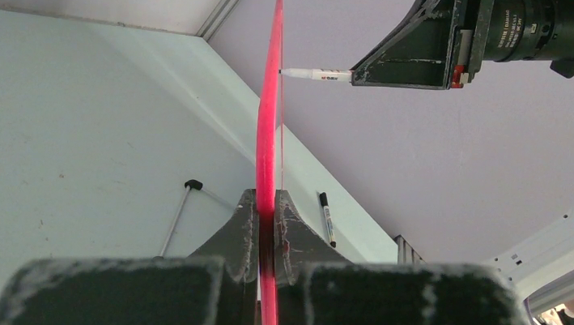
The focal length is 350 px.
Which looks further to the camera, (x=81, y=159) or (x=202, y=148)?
(x=202, y=148)

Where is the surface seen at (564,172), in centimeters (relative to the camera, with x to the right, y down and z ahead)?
(58.5, 2.0, 75.1)

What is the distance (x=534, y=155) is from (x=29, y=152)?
2.925ft

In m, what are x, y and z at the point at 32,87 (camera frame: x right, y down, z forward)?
(-0.287, -0.085, 0.376)

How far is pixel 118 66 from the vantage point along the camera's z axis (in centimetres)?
52.3

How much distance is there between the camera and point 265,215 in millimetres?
111

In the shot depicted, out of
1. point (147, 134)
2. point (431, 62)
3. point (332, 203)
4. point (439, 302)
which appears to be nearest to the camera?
point (439, 302)

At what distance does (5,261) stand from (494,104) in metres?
0.85

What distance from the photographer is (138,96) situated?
509 mm

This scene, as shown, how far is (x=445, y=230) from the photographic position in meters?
0.86

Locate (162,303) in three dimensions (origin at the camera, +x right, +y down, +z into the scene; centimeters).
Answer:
(-1.2, 1.3, 3.2)

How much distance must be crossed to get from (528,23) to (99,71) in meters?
0.51

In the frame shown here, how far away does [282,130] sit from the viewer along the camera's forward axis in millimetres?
816

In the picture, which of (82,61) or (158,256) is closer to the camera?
(158,256)

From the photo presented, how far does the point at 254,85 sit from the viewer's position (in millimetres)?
901

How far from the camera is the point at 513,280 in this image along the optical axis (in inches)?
19.84

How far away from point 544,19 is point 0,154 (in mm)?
480

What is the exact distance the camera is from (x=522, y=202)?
0.79 meters

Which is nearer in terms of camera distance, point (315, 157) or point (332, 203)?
point (332, 203)

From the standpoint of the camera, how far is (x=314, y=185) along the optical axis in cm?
74.5

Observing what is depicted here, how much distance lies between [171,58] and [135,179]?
360 mm

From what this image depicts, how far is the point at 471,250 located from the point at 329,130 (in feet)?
1.46

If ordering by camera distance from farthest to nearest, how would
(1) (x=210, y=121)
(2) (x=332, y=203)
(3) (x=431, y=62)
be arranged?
(2) (x=332, y=203), (1) (x=210, y=121), (3) (x=431, y=62)
